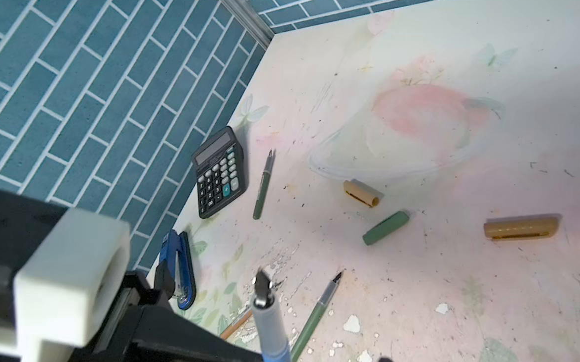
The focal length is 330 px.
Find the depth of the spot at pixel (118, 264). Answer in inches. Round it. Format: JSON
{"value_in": 4}

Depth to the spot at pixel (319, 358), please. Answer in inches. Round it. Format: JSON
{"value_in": 15}

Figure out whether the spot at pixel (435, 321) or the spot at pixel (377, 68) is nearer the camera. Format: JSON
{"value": "spot at pixel (435, 321)"}

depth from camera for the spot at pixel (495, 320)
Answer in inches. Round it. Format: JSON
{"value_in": 11}

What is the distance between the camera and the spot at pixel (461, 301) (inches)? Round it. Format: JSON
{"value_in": 12}

